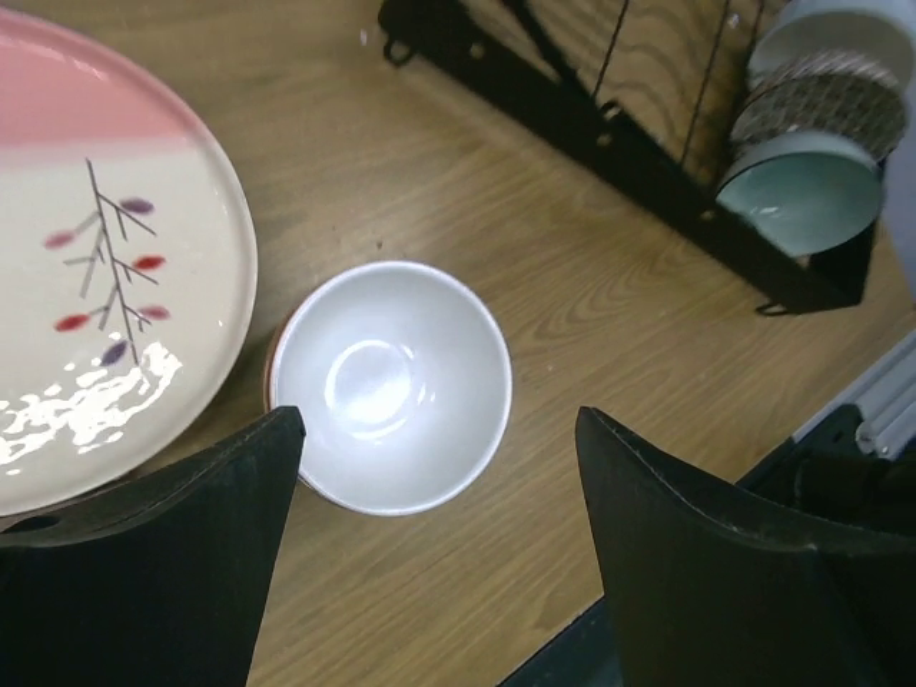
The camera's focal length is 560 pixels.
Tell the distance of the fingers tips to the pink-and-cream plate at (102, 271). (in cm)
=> Approximately 18.5 cm.
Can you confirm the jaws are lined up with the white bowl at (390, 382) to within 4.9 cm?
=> No.
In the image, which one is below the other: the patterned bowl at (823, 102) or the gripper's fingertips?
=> The gripper's fingertips.
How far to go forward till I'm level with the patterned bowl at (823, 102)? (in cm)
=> Approximately 30.0 cm.
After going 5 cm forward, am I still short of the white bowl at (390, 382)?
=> Yes.
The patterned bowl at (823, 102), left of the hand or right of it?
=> Right.
